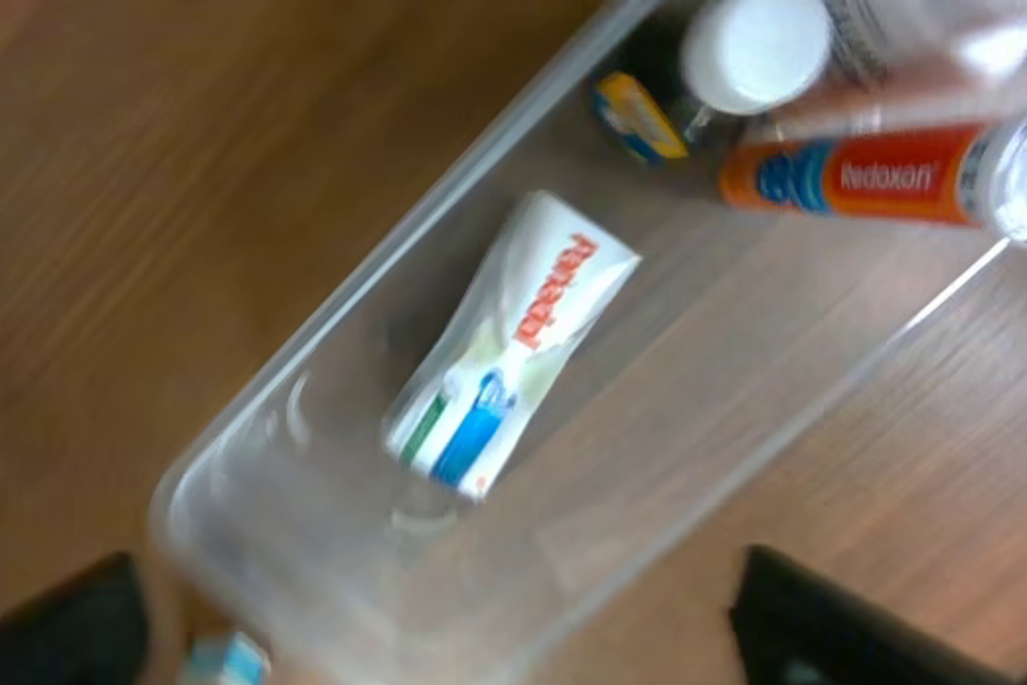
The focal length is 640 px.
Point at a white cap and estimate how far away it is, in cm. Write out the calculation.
Pixel: (757, 40)
Opposite edges: (682, 57), (828, 57)
Size in the image = 828 - 682 = 146 px
Real size ~ 3.6 cm
Distance = focal length * real size / size in the image = 640 * 3.6 / 146 = 15.8 cm
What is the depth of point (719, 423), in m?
0.31
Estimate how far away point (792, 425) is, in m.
0.31
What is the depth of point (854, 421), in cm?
31.4
